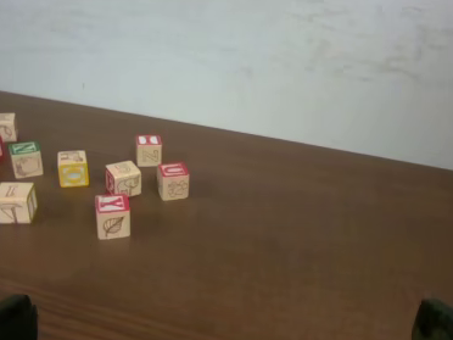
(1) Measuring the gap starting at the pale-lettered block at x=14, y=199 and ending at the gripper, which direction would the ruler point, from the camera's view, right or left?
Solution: right
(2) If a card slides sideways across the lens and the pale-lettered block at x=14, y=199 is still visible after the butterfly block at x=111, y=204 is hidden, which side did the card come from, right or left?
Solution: right
